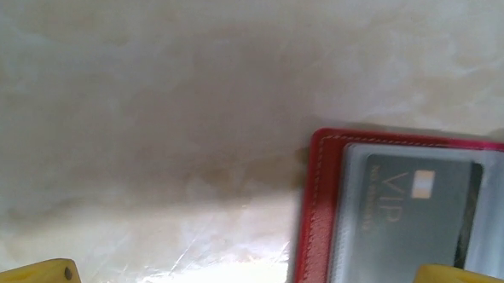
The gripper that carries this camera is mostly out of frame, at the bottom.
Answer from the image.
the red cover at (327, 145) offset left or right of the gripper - right 30 millimeters
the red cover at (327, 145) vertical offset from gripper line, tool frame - up 20 millimeters
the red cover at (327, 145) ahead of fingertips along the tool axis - 46 millimeters
